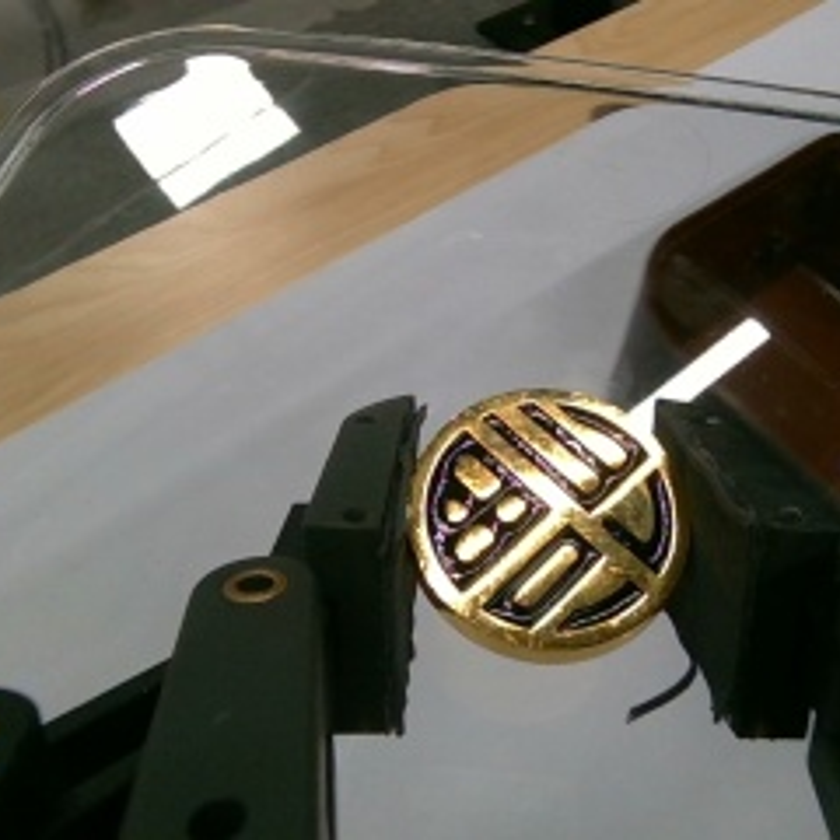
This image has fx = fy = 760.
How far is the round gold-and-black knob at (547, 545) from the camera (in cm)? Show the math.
True span ≈ 3.2 cm
Opposite edges: (547, 393), (547, 649)
Apparent span = 649 - 393 = 256 px
Distance = focal length × true span / apparent span = 760 × 3.2 / 256 = 9.5 cm
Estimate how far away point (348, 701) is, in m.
0.079
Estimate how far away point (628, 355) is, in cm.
30.6
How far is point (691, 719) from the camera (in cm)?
23.3
